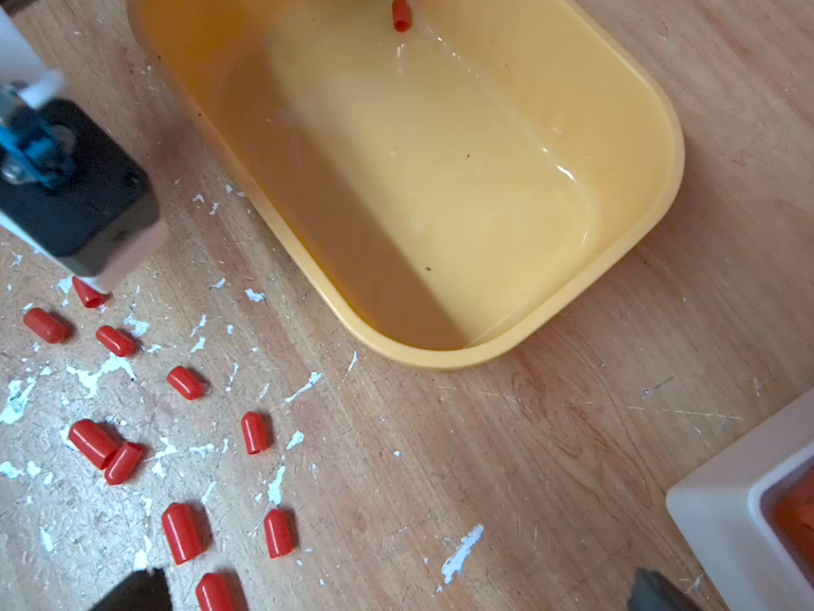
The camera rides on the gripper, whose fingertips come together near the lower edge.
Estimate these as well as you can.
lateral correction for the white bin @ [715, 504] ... right
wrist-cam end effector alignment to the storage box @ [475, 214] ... right by 35 mm, up by 27 mm
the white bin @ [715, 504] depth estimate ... 172 mm
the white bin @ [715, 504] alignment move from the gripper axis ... right by 112 mm, down by 41 mm
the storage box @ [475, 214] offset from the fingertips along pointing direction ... 196 mm
